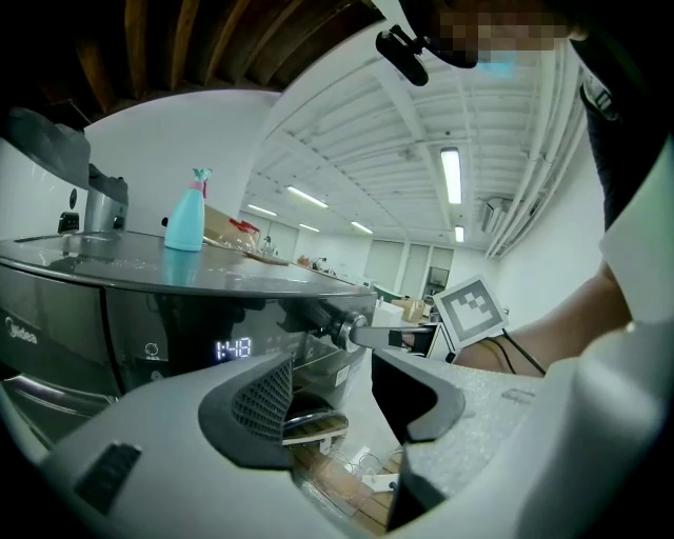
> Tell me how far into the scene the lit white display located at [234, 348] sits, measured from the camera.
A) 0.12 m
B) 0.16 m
A
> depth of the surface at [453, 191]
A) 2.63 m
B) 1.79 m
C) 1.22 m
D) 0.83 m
B
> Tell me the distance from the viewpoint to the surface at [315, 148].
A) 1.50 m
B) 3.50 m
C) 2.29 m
C
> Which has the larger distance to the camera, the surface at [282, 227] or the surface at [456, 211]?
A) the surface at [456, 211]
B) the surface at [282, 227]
B
